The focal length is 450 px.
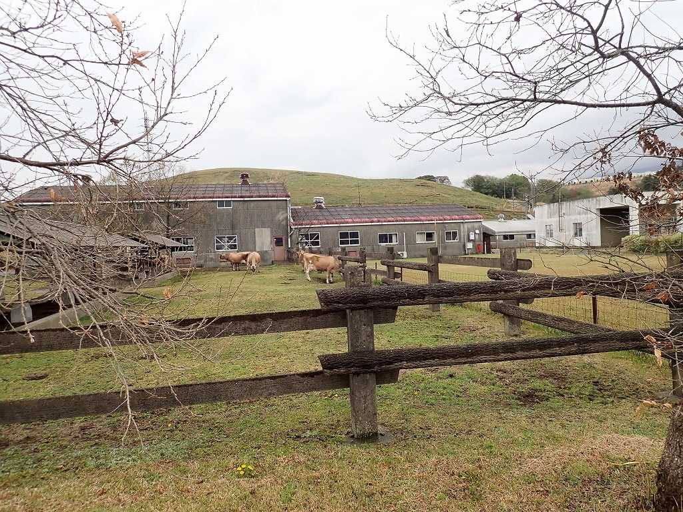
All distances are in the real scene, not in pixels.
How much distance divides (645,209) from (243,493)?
327cm

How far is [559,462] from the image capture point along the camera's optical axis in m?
3.40

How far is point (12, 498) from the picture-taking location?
3233 millimetres

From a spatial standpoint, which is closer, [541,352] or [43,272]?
[43,272]

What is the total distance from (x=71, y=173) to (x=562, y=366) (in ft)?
19.9

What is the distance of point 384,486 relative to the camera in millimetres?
3221

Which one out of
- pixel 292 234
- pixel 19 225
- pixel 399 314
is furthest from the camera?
pixel 292 234

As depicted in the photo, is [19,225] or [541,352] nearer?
[19,225]

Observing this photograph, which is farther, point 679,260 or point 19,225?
point 679,260

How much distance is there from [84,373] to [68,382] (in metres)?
0.43

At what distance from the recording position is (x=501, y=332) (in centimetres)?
809

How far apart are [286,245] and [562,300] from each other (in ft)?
84.1

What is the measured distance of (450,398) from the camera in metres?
5.04

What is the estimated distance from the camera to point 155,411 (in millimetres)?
5116

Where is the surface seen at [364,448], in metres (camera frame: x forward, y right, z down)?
(3.80, 0.19, 1.62)

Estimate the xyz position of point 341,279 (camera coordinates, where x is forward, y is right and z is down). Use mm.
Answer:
(20422, 1, 1057)

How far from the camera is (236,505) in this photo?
3066 mm

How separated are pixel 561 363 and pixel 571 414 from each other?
200cm

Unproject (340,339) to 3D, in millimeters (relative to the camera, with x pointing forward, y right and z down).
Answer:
(8203, -12, 1516)

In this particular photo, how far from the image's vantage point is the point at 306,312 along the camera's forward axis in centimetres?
406

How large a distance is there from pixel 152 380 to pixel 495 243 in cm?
4439

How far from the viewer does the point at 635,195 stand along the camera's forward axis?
308 cm

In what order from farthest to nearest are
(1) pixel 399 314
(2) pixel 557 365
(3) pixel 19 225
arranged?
(1) pixel 399 314, (2) pixel 557 365, (3) pixel 19 225
